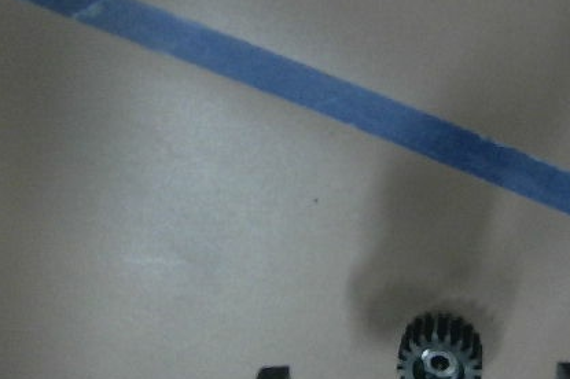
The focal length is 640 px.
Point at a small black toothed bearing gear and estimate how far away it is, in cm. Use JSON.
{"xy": [441, 346], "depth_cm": 16.0}
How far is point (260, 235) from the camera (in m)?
0.169
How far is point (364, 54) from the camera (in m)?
0.150
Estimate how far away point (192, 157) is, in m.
0.165
